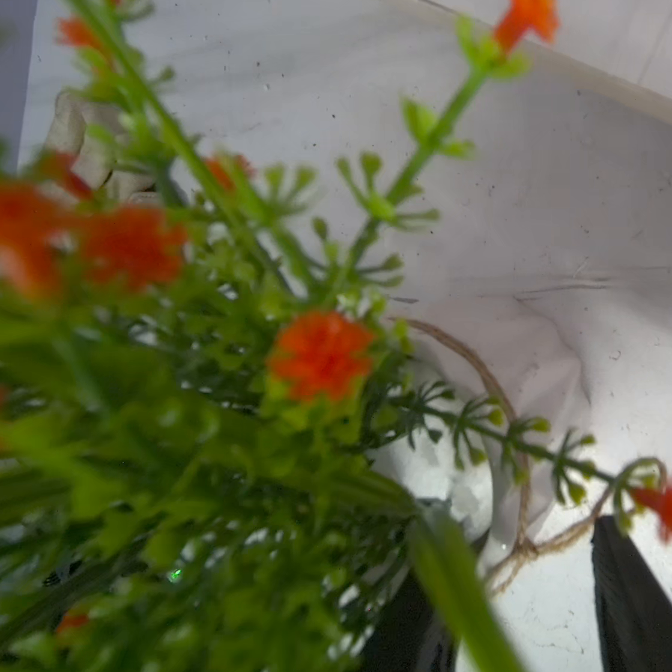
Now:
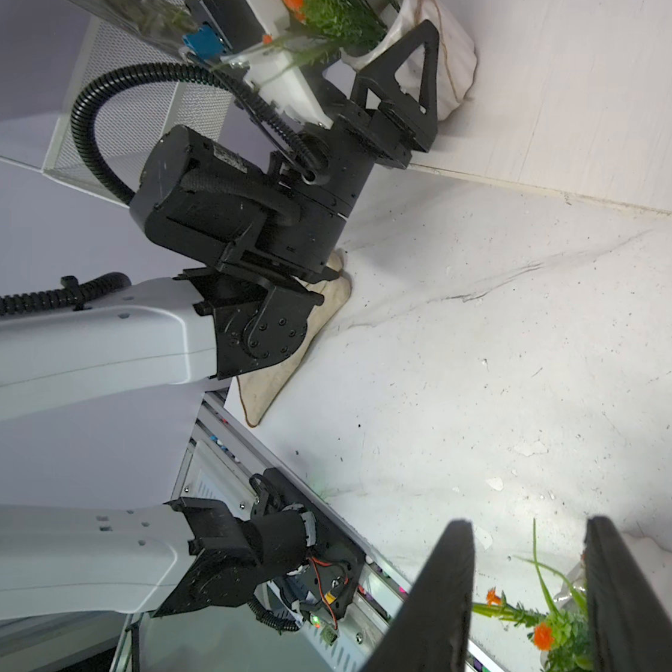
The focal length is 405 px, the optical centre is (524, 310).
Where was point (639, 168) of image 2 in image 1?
out of view
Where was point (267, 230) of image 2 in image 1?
moved
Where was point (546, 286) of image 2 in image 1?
[618, 332]
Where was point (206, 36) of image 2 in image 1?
moved
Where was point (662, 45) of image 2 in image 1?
out of view
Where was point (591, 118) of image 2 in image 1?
out of view
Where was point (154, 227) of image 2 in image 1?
moved
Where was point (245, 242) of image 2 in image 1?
moved
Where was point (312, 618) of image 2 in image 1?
out of view
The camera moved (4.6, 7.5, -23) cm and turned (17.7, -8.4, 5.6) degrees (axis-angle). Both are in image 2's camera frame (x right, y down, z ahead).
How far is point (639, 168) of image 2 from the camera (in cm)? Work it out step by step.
In image 1: out of view, so can't triangulate
Depth ≈ 28.8 cm
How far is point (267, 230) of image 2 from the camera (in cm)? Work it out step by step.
In image 1: it moved, so can't triangulate
Depth ≈ 28.5 cm
